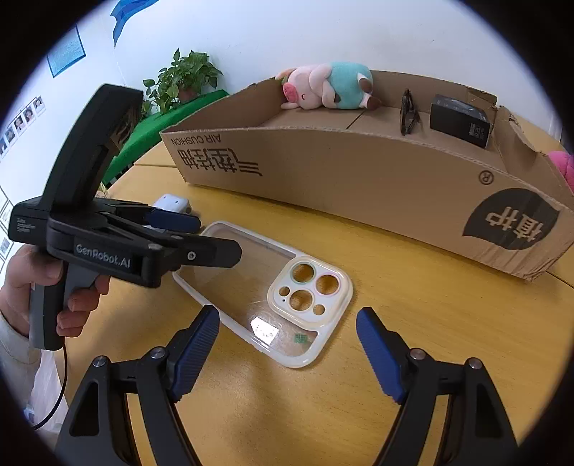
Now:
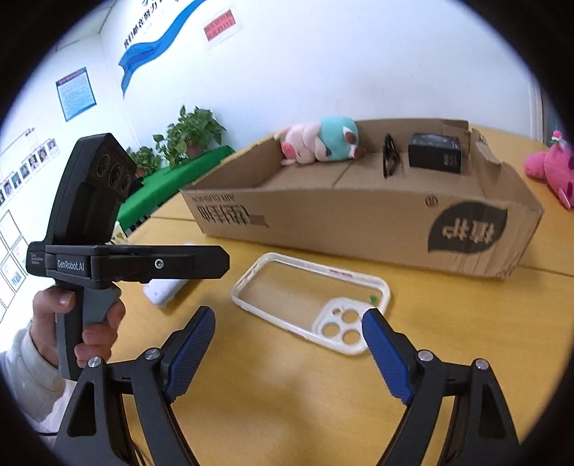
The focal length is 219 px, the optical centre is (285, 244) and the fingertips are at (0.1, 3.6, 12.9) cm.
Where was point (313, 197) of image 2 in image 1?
[323, 140]
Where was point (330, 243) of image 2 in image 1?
[336, 203]
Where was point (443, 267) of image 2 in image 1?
[472, 256]
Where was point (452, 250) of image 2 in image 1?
[490, 240]
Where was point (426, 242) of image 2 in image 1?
[464, 225]
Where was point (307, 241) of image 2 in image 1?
[308, 196]
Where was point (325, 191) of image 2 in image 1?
[341, 134]
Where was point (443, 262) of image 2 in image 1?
[474, 250]
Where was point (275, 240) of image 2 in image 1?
[267, 192]
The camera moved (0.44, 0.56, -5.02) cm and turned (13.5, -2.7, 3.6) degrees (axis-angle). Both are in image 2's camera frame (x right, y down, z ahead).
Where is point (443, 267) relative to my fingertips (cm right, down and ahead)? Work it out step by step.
Same point in image 1: (472, 256)
Lens distortion: too large to triangulate
Depth by eye ≈ 15.6 cm
Right of the camera ≈ 14.0 cm
Down from the camera ≈ 2.1 cm
From the fingertips = (right, down, depth) - fingertips = (14.0, 2.1, 15.6) - (0.1, 3.6, 12.9) = (13.9, -1.5, 2.7) cm
Between the fingers? no
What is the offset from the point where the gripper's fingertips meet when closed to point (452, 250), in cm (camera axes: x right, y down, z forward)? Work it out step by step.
Same point in image 1: (490, 240)
Lens distortion: too large to triangulate
Depth by eye ≈ 13.7 cm
Right of the camera ≈ 13.3 cm
Down from the camera ≈ 0.5 cm
From the fingertips = (right, down, depth) - fingertips = (13.3, 0.5, 13.7) - (0.1, 3.6, 12.9) = (13.2, -3.1, 0.8) cm
Between the fingers? no
